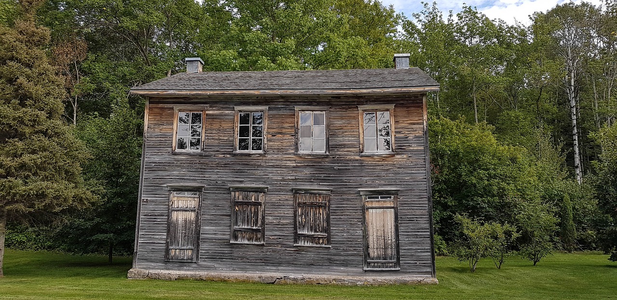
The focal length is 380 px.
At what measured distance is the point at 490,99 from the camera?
34125 millimetres

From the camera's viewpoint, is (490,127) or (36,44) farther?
(490,127)

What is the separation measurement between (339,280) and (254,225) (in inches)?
135

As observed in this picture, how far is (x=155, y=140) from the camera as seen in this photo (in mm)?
13984

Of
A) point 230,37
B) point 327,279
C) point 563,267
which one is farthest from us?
point 230,37

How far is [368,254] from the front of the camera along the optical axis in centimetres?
1297

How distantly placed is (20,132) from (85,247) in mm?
5864

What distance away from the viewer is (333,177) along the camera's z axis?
13.4 m

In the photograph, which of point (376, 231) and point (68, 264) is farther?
point (68, 264)

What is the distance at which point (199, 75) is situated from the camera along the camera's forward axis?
1636cm

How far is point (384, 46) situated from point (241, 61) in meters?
13.2

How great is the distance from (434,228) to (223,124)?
560 inches

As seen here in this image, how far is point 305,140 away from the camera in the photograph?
13742 mm

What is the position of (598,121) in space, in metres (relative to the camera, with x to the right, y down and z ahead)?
(23.35, -2.29, 30.97)

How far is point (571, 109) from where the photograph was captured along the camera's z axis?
30578 millimetres

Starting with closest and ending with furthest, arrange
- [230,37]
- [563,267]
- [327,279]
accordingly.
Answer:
1. [327,279]
2. [563,267]
3. [230,37]

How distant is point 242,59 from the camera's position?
78.7 ft

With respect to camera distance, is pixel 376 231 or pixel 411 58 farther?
pixel 411 58

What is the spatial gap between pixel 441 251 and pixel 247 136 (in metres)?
13.6

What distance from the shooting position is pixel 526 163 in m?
23.0

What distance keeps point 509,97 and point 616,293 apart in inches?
932

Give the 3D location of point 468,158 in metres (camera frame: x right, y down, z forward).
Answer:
(9.55, 0.52, 22.98)

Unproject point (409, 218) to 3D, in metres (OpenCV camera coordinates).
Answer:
(3.40, 2.32, 12.94)
